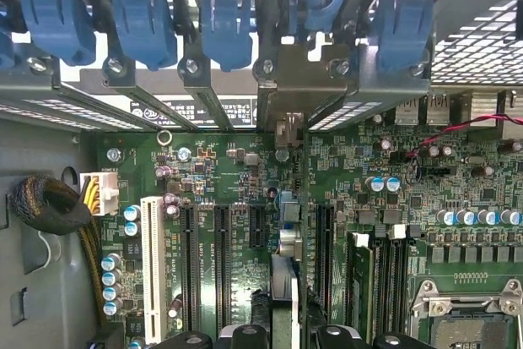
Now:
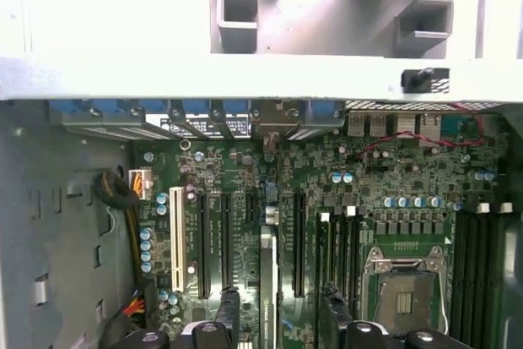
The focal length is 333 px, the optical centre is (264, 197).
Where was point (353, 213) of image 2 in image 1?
[402, 235]
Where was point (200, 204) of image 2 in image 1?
[185, 220]
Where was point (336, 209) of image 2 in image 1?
[378, 230]
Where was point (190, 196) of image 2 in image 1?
[170, 210]
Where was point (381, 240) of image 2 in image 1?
[436, 270]
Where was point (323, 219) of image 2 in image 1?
[360, 243]
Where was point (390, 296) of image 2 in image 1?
[449, 346]
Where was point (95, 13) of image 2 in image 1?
out of view
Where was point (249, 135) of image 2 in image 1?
[254, 124]
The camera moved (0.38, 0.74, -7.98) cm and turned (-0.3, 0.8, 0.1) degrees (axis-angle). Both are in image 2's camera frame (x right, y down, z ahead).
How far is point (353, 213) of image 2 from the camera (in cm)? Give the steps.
In image 1: (402, 235)
Lens distortion: small
Without the rotation = (402, 235) rotated by (0.3, -0.8, -0.1) degrees = (397, 233)
Shift in x = 397 - 353 = 44 px
Pixels from centre = 397 - 264 = 133 px
Depth = (focal length * move right - pixels from centre * move ahead) / shift = (333 * 0.38 - 133 * (-7.98)) / 44 = (126.54 - (-1061.34)) / 44 = 1187.88 / 44 = 27.0 cm
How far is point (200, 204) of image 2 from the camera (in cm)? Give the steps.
In image 1: (185, 220)
Lens distortion: small
Without the rotation = (185, 220) rotated by (0.3, -0.8, -0.1) degrees = (180, 218)
Shift in x = 180 - 200 = -20 px
Pixels from centre = 180 - 264 = -84 px
Depth = (focal length * move right - pixels from centre * move ahead) / shift = (333 * 0.38 - (-84) * (-7.98)) / (-20) = (126.54 - 670.32) / (-20) = -543.78 / (-20) = 27.2 cm
